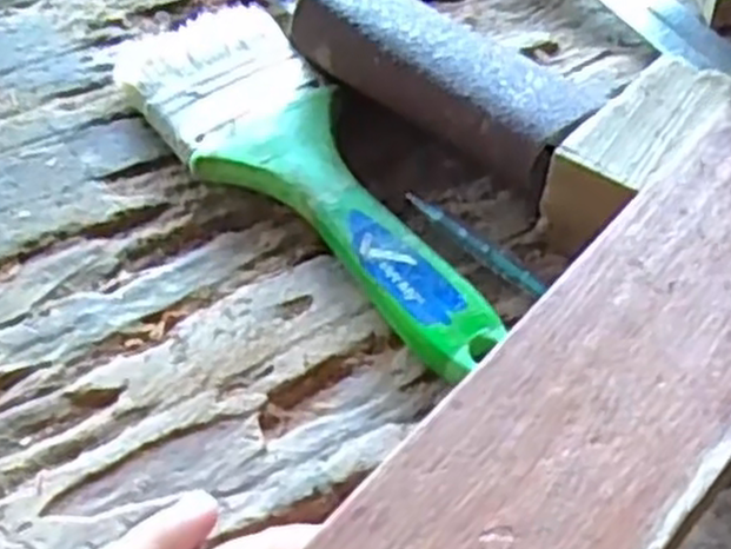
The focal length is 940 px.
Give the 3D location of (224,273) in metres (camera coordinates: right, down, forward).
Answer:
(-0.046, 0.000, 0.307)

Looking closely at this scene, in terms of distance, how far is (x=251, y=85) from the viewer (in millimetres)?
339

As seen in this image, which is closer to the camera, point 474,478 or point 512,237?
point 474,478

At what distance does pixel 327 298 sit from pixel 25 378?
9.5cm

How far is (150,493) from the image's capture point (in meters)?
0.26

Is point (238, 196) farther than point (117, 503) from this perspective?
Yes

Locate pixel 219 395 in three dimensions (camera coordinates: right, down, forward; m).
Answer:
(-0.043, 0.036, 0.277)

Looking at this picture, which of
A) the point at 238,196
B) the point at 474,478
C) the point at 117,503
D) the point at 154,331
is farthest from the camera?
the point at 238,196

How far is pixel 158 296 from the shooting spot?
301 mm

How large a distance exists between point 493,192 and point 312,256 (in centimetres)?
6.7

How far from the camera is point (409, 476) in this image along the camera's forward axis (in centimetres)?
19.5

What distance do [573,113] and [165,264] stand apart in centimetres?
14.1

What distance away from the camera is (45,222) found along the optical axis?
31.7cm

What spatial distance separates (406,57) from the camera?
30.3 cm

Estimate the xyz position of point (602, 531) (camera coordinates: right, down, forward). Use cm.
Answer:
(4.7, 5.1, 18.6)

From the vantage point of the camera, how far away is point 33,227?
316 mm

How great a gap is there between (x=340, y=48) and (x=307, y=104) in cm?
2.4

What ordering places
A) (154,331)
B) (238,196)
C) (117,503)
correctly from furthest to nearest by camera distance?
(238,196) > (154,331) > (117,503)

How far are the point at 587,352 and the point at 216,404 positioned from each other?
0.12m

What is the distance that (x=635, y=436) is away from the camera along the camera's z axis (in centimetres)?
19.7

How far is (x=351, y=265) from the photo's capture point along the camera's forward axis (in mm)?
292

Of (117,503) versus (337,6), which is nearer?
(117,503)

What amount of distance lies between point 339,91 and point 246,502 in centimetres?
15.3
